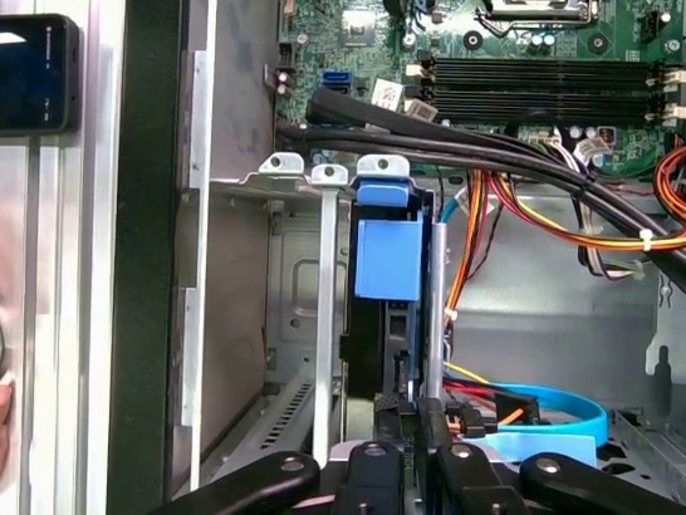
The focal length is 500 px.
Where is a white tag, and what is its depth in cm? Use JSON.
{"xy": [387, 93], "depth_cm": 23.7}
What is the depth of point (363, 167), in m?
0.164
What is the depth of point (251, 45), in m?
0.271
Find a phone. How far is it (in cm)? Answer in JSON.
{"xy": [28, 53], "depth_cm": 32.6}
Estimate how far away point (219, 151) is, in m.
0.234
